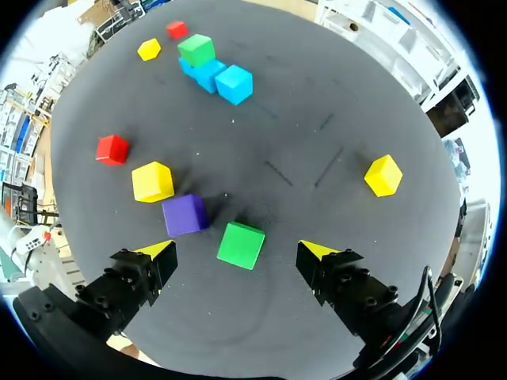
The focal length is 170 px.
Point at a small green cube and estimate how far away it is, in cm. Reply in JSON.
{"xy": [241, 245], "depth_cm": 11.8}
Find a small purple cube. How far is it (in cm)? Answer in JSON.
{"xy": [184, 214], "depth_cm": 12.6}
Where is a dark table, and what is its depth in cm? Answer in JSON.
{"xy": [318, 142], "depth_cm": 15.9}
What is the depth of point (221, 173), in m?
0.16
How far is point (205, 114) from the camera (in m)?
0.17
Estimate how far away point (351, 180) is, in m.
0.15
